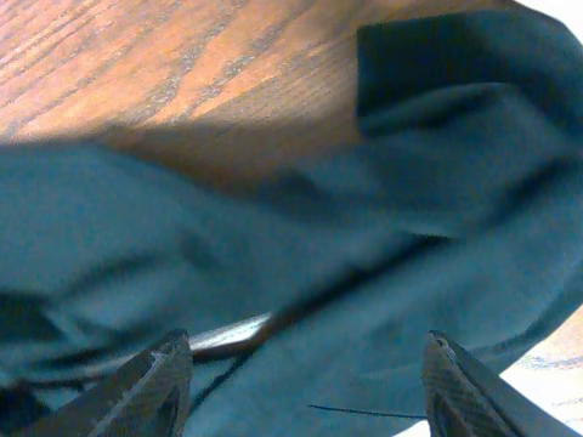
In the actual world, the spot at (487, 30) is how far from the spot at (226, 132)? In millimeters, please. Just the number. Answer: 147
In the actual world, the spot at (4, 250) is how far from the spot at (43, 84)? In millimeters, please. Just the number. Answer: 115
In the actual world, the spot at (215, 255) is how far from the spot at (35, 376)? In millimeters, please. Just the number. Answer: 163
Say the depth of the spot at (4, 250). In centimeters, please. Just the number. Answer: 27.1
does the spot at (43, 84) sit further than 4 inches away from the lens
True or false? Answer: True
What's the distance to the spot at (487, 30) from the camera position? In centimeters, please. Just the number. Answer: 19.1
